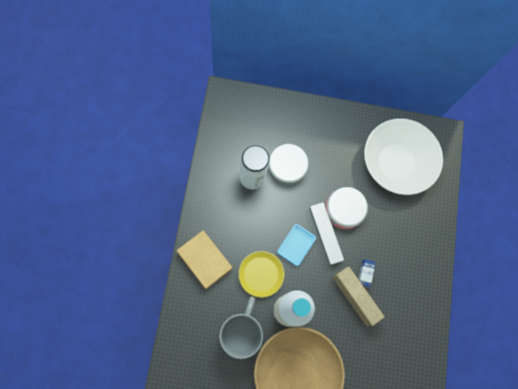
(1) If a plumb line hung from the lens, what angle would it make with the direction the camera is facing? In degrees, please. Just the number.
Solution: 15
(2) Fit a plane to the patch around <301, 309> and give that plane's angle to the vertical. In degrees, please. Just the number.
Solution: 90
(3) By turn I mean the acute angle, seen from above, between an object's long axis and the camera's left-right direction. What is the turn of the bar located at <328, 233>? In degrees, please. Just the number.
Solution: 72
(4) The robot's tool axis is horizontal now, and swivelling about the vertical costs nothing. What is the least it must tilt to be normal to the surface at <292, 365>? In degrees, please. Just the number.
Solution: 90
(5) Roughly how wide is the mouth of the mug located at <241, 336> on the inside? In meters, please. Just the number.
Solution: 0.074
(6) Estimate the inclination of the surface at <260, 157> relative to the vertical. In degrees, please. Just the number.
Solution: 90
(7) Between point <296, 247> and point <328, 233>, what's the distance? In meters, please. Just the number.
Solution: 0.071
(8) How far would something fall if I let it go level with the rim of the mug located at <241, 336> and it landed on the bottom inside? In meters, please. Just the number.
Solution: 0.080
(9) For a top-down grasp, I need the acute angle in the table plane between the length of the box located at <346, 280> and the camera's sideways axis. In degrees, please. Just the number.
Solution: 56
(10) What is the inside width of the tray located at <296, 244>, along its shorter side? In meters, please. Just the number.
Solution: 0.046
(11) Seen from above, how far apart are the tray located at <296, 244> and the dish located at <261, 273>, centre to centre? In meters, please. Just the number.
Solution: 0.095
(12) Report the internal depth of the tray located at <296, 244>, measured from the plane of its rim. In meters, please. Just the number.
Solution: 0.009
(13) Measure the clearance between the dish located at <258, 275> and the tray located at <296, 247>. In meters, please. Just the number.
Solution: 0.011
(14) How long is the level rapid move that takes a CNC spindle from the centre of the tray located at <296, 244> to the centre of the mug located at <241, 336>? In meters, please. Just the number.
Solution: 0.213
